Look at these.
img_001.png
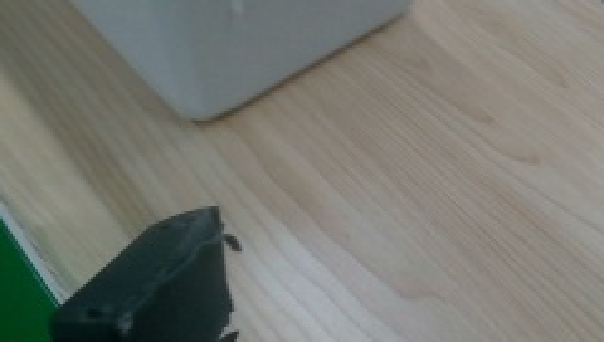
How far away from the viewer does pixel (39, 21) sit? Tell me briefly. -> Estimated at 31.5 centimetres.
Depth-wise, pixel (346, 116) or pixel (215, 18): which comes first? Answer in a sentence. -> Pixel (215, 18) is closer.
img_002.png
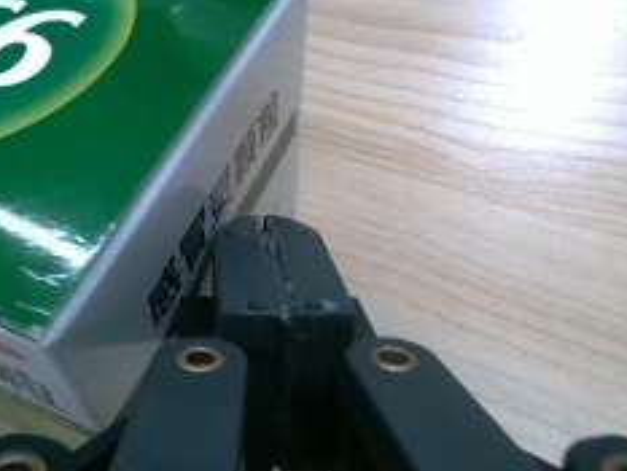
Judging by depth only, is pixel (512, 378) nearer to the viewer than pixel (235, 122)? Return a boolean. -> False
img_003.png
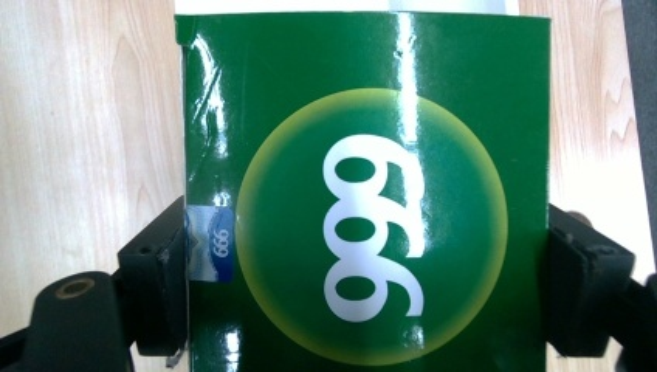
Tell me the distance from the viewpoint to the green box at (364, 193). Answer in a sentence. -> The camera is 7.0 centimetres from the green box at (364, 193).
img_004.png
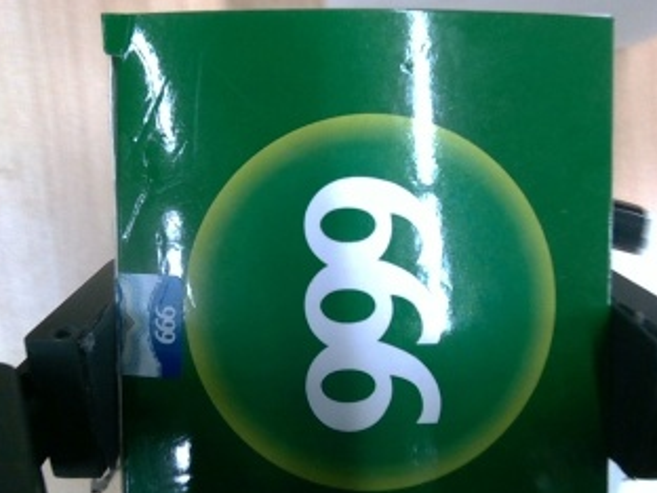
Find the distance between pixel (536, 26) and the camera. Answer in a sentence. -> I'd say 6.9 centimetres.
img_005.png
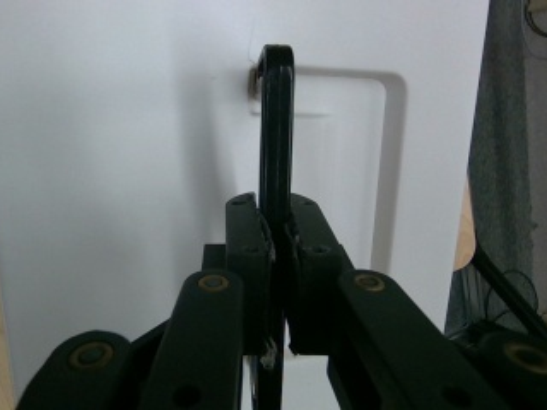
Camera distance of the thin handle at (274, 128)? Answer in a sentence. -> I'd say 9.2 centimetres.
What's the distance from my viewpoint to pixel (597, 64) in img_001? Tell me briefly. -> Somewhere near 31.3 centimetres.
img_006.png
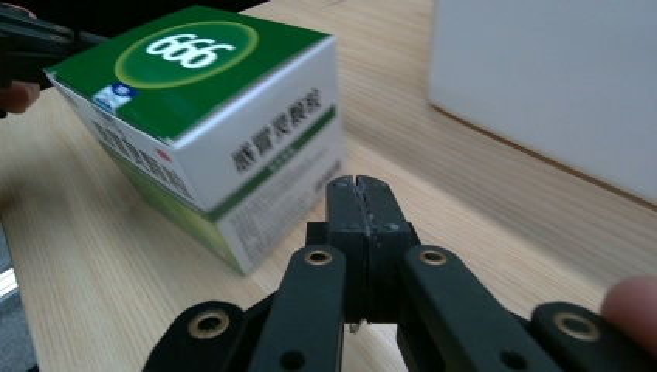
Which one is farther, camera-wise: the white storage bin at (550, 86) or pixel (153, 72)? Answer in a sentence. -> That would be the white storage bin at (550, 86).
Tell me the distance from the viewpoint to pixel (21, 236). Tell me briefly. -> 17.2 centimetres.
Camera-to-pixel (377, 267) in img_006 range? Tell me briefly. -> Maybe 7.6 centimetres.
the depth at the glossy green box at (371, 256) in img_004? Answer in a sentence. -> The glossy green box at (371, 256) in img_004 sits about 7.0 centimetres away.
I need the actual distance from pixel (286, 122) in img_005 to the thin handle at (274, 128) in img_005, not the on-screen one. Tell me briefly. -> Around 0.3 centimetres, point to point.
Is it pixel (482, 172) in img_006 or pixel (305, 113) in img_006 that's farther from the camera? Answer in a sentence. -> Pixel (482, 172) in img_006 lies farther out.
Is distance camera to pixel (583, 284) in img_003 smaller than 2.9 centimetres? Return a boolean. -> False
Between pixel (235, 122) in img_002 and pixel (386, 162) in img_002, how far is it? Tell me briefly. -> roughly 10.2 centimetres
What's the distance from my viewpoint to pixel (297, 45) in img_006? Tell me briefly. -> Roughly 12.0 centimetres from the viewpoint.
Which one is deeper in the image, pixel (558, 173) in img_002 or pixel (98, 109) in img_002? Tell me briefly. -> pixel (558, 173) in img_002
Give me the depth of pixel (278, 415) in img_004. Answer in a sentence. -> It's roughly 7.1 centimetres from the lens.
